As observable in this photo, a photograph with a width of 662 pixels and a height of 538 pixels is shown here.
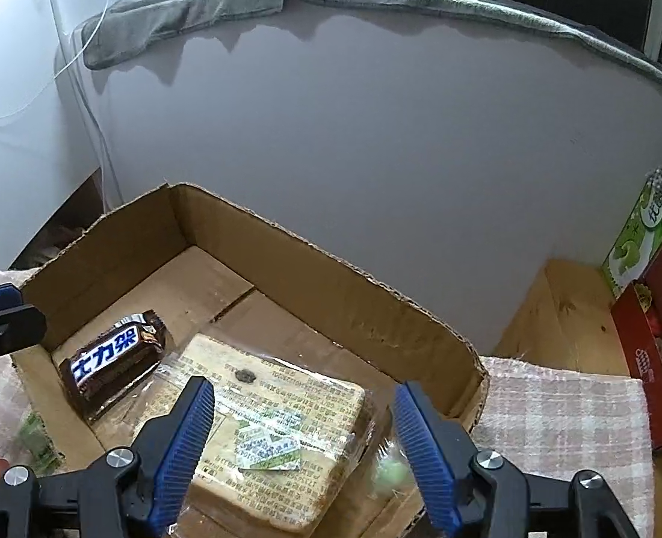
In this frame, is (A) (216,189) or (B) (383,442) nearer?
(B) (383,442)

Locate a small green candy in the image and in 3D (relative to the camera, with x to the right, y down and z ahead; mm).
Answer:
(388, 474), at (33, 108, 175)

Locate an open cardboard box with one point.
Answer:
(329, 278)

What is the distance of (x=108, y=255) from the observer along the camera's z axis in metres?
0.239

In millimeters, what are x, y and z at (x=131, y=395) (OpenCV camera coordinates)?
(-126, 80, 201)

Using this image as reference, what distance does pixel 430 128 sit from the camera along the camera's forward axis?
1.766 feet

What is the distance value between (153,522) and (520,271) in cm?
77.3

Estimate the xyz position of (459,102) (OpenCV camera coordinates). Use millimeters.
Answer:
(197, -252, 498)

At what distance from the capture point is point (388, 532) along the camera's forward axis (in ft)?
0.398

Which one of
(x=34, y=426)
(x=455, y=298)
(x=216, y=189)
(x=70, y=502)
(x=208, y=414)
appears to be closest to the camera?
(x=70, y=502)

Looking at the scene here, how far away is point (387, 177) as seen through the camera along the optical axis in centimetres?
61.3

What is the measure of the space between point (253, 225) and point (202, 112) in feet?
1.492

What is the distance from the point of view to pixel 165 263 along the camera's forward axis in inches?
11.09

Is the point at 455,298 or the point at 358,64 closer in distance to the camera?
the point at 358,64

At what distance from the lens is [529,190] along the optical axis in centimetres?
57.3

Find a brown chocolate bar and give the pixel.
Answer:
(115, 360)

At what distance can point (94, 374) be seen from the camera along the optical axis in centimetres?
18.4

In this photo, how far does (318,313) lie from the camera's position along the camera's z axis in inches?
9.13

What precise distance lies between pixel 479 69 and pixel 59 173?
76.1 centimetres

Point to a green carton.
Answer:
(654,224)

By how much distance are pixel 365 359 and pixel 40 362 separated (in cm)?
21.6
